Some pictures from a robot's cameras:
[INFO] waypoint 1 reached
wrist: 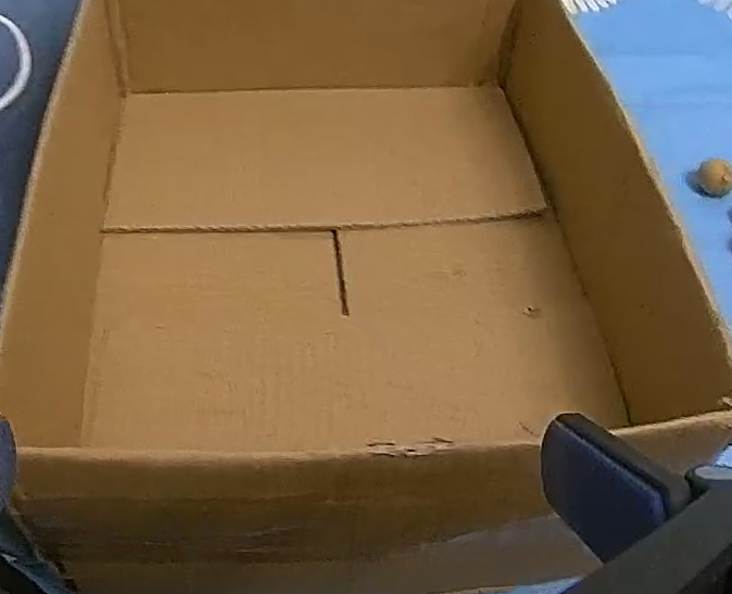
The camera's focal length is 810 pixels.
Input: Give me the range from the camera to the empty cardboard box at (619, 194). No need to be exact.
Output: Looks like 38 centimeters.
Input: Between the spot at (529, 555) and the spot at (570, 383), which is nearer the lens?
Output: The closer one is the spot at (529, 555).
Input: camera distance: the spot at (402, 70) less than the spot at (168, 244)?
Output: no
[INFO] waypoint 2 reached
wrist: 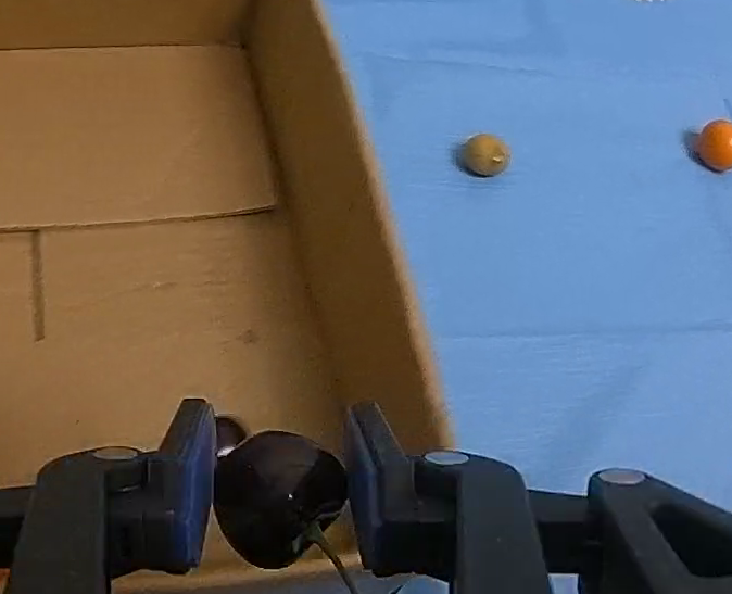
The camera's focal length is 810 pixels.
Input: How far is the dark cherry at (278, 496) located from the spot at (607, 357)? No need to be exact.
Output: Looks like 35 centimeters.
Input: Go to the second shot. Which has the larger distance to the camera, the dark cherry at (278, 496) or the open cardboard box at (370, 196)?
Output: The open cardboard box, it's more distant.
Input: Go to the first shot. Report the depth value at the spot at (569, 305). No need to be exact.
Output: Estimated at 43 centimeters.
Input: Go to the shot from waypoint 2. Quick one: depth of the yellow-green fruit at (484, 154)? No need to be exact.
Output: 49 centimeters, roughly.
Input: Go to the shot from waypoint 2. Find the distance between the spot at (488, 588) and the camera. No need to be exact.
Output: 8 centimeters from the camera.
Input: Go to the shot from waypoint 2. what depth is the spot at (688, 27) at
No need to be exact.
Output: It's roughly 64 centimeters from the lens.
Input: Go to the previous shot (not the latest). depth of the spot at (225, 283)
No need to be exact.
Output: I'd say 43 centimeters.
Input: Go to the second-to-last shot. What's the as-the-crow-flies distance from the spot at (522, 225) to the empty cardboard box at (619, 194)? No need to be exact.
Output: It comes to 9 centimeters.
